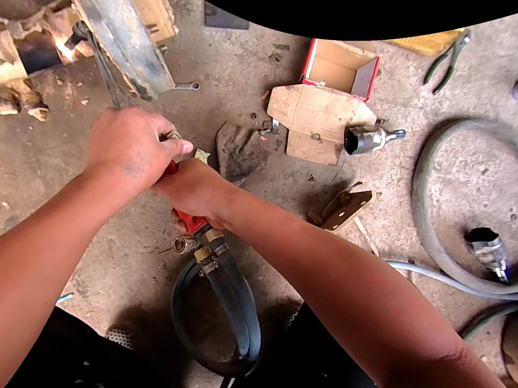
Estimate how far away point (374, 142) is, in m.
0.60
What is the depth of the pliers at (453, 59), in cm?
70.0
